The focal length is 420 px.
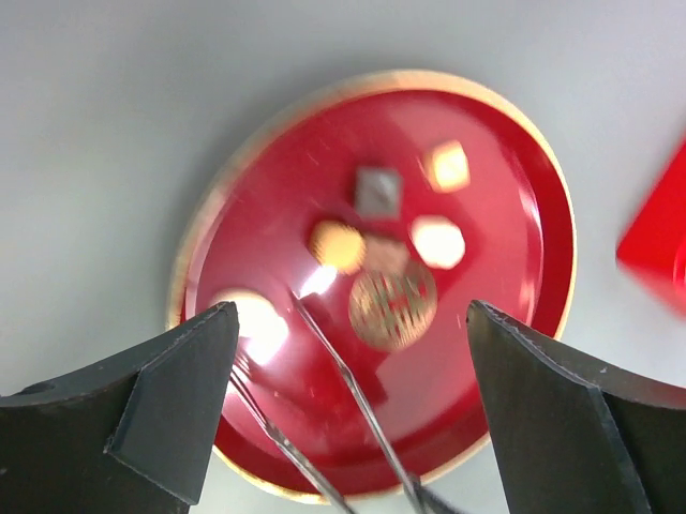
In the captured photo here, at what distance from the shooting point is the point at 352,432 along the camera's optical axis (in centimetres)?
32.2

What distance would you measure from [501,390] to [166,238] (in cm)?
19.7

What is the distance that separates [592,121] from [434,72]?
0.153 m

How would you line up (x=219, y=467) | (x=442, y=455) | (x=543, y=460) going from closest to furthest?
(x=543, y=460), (x=219, y=467), (x=442, y=455)

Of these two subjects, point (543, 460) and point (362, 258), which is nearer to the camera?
point (543, 460)

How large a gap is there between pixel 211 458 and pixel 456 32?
0.331 m

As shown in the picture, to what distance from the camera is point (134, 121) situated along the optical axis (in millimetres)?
216

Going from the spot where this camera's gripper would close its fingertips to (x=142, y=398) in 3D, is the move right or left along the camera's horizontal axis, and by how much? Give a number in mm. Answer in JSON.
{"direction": "left", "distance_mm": 43}

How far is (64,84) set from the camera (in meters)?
0.201

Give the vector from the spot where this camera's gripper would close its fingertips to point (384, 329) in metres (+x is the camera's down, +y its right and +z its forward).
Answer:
(0.033, 0.025, 0.157)

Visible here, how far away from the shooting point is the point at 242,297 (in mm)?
253

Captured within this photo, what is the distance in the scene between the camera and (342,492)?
312 millimetres

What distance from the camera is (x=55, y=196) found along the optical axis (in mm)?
212

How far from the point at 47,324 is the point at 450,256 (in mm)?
248

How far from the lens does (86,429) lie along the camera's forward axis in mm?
67

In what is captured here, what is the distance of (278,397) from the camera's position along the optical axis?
0.290 m

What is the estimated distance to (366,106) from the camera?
0.827ft

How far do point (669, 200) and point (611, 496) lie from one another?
390 mm

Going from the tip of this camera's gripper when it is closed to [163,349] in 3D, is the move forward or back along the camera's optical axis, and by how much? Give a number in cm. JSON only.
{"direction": "back", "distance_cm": 5.1}

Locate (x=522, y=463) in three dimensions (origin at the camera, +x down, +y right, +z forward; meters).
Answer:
(0.049, 0.042, 0.100)

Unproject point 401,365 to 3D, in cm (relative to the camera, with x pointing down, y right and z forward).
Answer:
(8.3, 4.1, 32.3)

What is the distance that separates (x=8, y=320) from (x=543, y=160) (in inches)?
13.52

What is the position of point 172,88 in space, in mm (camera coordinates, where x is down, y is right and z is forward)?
(-89, -93, 218)

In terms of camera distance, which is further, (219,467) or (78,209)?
(219,467)

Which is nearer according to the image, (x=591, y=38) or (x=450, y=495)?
(x=591, y=38)

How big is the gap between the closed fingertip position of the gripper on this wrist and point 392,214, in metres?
0.123

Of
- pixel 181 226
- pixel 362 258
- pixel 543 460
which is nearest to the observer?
pixel 543 460
